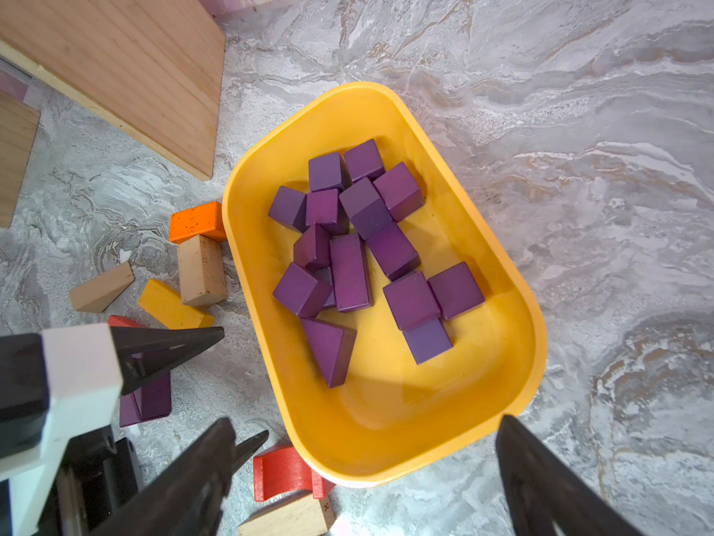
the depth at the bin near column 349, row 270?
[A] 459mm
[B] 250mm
[B] 250mm
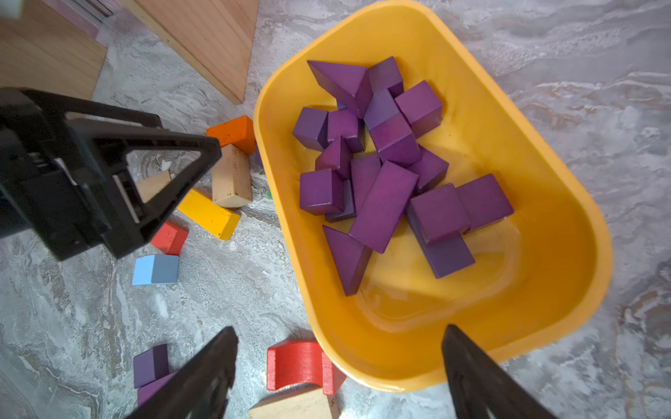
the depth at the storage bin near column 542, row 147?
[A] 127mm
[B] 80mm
[A] 127mm
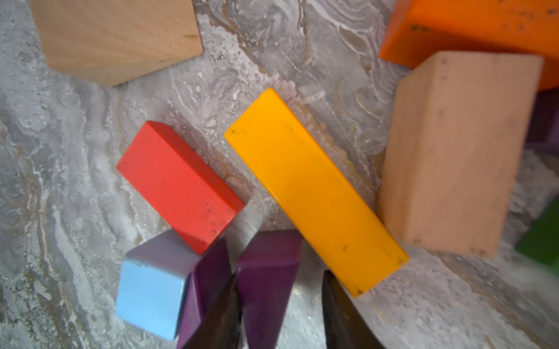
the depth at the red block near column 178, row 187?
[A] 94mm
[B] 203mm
[A] 94mm
